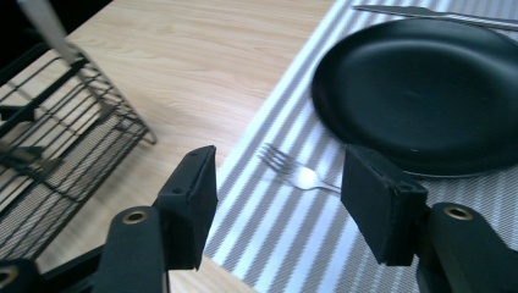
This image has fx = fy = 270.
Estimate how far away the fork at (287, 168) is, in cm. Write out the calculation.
True size ≈ 7.8 cm
Edge pixels: (258, 150), (321, 189)
Size in the image = √((321 − 258)² + (189 − 150)²) = 74 px
Distance from the camera = focal length × true size / size in the image = 270 × 7.8 / 74 = 28.5 cm
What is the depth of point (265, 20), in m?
0.42
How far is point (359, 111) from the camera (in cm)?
27.7
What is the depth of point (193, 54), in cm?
41.4
